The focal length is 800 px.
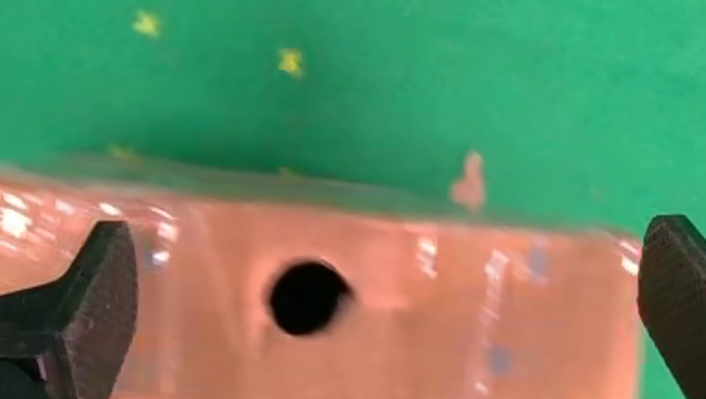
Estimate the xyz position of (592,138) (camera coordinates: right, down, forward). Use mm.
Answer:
(125, -32, 419)

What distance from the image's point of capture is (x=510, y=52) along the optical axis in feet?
1.34

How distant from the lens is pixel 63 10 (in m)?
0.37

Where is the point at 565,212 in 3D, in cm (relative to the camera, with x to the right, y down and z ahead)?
(11.0, 0.7, 41.8)

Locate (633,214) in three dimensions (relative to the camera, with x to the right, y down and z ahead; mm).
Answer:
(148, 8, 424)

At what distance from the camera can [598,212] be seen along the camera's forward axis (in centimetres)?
42.1

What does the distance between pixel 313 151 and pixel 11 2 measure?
156mm

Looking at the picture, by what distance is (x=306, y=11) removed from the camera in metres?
0.39

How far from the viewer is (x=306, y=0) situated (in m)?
0.39

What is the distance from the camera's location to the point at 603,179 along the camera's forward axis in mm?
421

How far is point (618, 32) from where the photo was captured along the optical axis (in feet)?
1.38

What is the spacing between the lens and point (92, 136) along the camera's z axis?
376mm

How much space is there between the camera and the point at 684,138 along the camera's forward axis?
16.87 inches
